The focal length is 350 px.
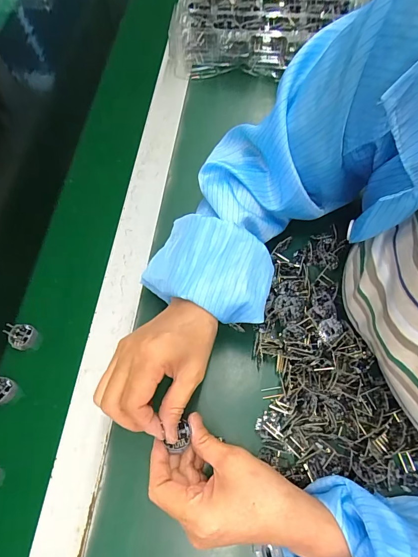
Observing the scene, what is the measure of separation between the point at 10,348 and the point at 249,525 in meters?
0.314

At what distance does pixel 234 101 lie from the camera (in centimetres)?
56.4

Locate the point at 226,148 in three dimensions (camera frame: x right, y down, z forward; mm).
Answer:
(19, -142, 414)

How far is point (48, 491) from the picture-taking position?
0.319m

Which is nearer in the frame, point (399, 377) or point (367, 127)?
point (367, 127)

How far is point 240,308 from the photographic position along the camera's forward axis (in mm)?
318

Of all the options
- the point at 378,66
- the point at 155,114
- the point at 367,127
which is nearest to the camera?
the point at 378,66

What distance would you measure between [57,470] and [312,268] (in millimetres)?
349

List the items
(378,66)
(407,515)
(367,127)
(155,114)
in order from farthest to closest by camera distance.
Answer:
(155,114) → (407,515) → (367,127) → (378,66)

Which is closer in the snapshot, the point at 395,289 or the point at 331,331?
the point at 395,289

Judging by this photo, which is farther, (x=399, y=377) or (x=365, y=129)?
(x=399, y=377)

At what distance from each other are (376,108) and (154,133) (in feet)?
1.146

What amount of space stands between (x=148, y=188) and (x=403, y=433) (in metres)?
0.407

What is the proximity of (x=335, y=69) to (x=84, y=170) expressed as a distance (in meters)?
0.774

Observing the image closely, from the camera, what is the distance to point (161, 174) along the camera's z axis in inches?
19.42

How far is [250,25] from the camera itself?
539 millimetres

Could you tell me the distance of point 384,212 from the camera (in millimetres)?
251

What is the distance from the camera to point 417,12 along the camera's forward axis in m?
0.215

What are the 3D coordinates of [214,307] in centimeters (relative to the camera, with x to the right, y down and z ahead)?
(0.4, 2.8, 31.2)

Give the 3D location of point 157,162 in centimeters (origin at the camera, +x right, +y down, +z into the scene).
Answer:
(-7.2, -15.5, 50.2)

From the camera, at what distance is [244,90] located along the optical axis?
1.867ft

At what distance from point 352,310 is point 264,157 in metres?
0.179

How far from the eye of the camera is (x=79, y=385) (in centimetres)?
36.8
